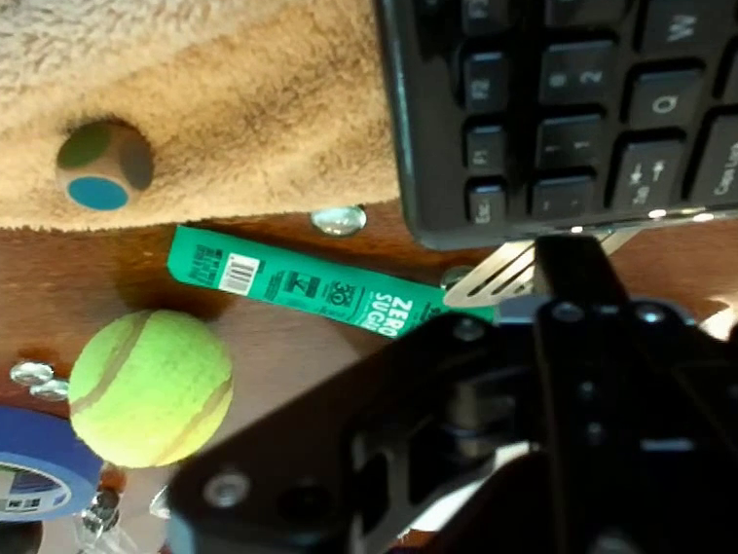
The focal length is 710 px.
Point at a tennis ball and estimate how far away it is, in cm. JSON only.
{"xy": [152, 388], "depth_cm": 27.2}
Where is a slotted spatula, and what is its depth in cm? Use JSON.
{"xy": [493, 277], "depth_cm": 23.8}
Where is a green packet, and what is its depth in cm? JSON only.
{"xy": [293, 281], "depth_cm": 26.8}
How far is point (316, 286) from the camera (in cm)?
27.1
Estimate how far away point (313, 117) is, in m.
0.20
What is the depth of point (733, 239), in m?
0.28
